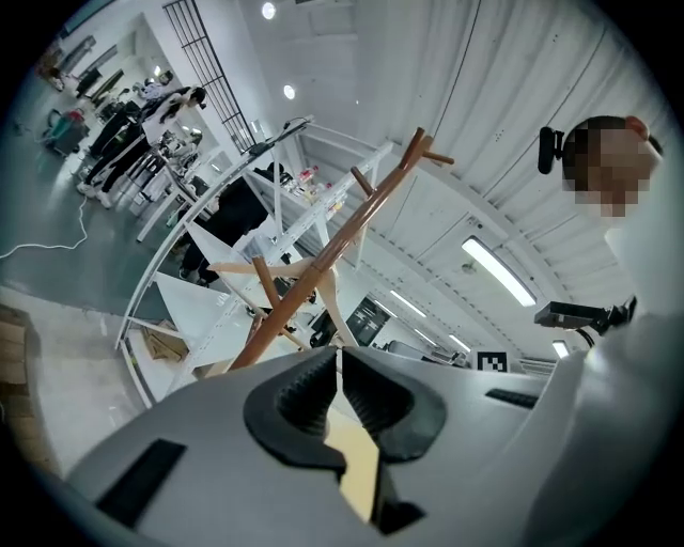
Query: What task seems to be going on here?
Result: Possibly handling items at a wooden peg stand with a gripper.
Query: i need the depth for the spot at pixel (x=394, y=267)
Result: Somewhere near 389 cm.
Query: camera to the spot at pixel (x=310, y=149) distance pls
Result: Estimated at 91 cm.
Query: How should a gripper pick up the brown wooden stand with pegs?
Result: Grip its main pole firmly, avoiding the pegs.
Query: In terms of depth, which comes first from the camera: the rack located at (x=322, y=268) or the spot at pixel (x=463, y=150)?
Result: Pretty sure it's the rack located at (x=322, y=268).
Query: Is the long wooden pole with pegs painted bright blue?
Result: No, it's brown.
Query: In this picture, how far from the camera is the spot at pixel (x=439, y=296)?
Result: I'd estimate 335 cm.
